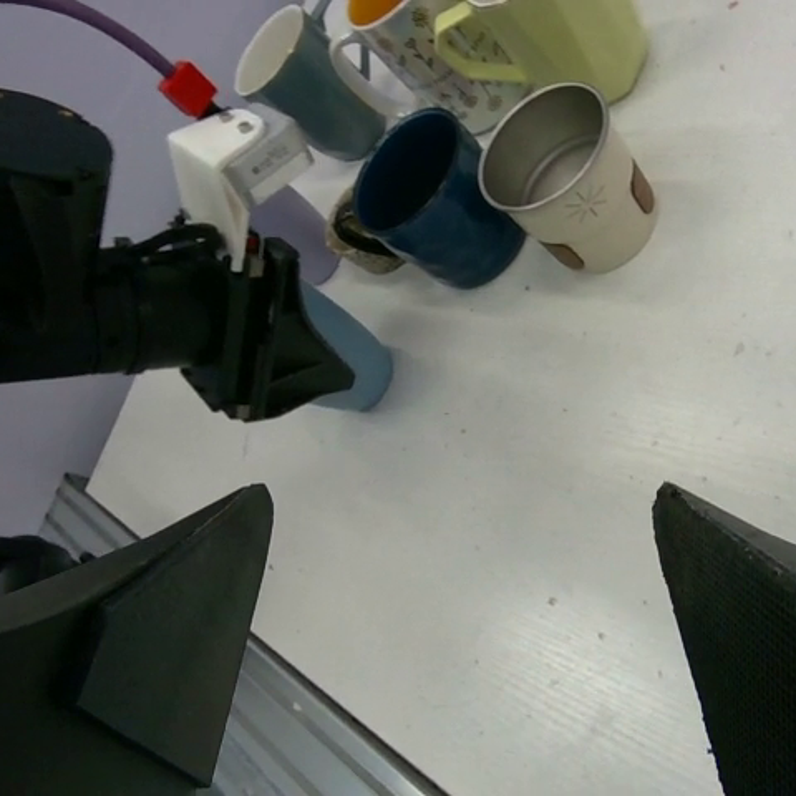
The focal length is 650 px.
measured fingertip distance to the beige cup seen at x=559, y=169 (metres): 0.297
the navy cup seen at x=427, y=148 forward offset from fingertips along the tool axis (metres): 0.327
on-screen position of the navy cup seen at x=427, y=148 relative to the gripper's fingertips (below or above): above
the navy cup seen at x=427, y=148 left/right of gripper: left
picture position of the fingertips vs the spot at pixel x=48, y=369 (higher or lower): lower
